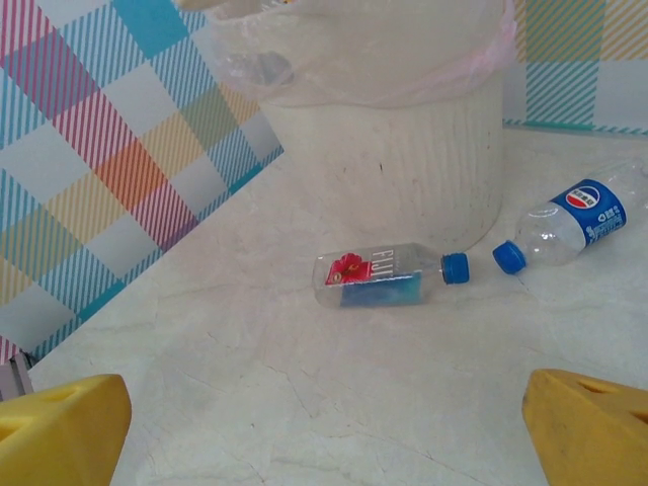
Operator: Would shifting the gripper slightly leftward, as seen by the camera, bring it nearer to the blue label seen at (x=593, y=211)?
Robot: No
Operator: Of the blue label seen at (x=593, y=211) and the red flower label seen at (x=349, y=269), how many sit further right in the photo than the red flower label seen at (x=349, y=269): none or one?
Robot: One
